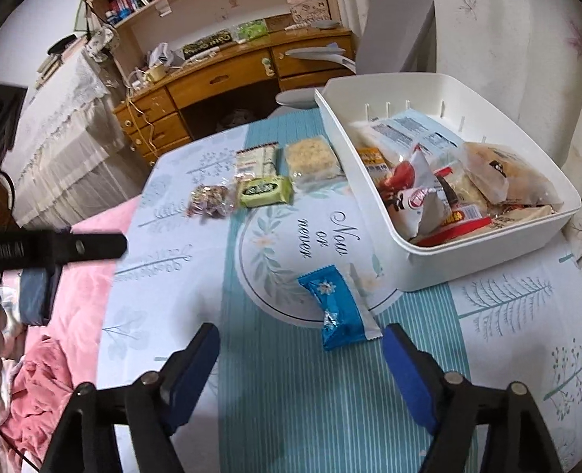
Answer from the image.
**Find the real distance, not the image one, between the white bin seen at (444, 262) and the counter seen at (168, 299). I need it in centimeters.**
28.3

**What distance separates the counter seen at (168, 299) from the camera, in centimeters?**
26.6

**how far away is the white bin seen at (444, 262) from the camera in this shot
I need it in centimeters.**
15.2

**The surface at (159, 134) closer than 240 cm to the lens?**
yes

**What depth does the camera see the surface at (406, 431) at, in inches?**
5.5

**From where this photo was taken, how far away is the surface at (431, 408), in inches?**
2.3

